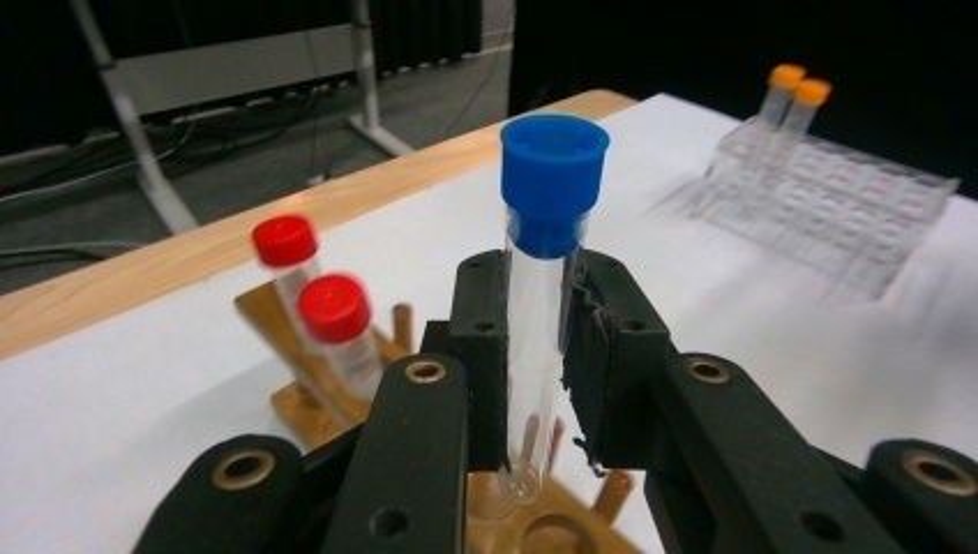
Q1. Can you work out the 3D position of the blue-capped tube relative to the camera? Please use x right, y down, z forward and give the numbers in cm.
A1. (0.9, -1.9, 7.0)

